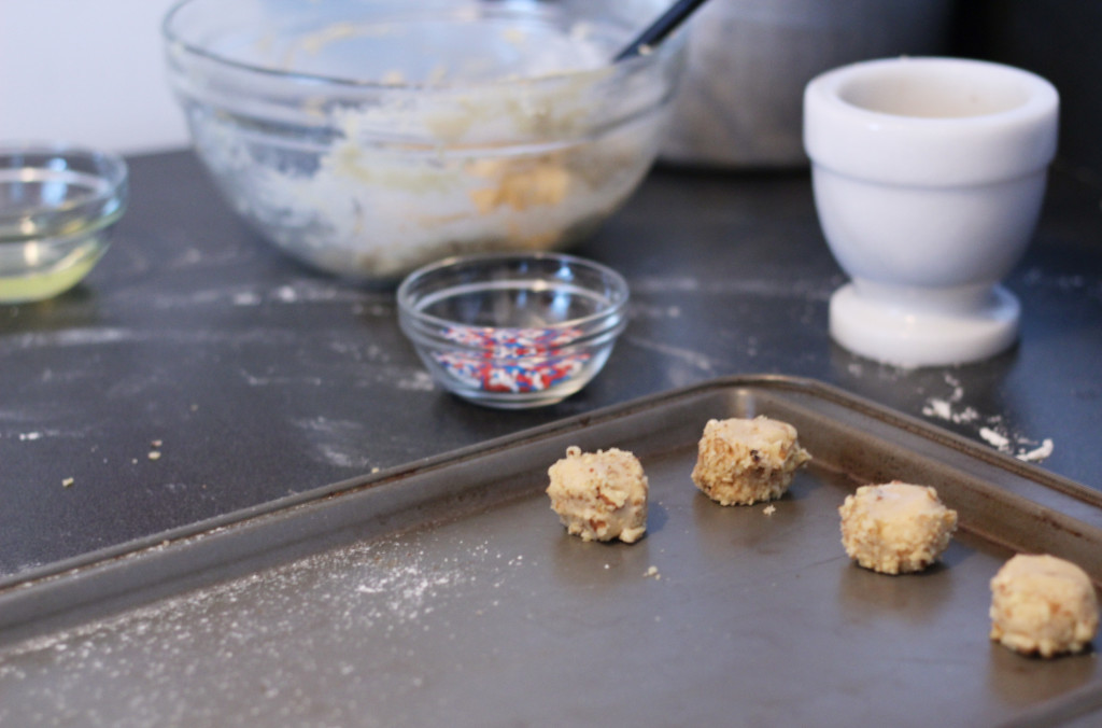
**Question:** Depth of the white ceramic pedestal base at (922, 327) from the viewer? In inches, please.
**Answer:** approx. 22.8 in

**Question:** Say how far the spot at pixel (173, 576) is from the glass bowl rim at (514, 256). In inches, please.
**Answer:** approx. 7.1 in

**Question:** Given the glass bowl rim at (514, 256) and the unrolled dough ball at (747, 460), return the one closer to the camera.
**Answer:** the unrolled dough ball

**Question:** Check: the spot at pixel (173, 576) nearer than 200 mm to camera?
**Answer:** no

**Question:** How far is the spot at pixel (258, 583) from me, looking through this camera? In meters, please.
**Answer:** approx. 0.469 m

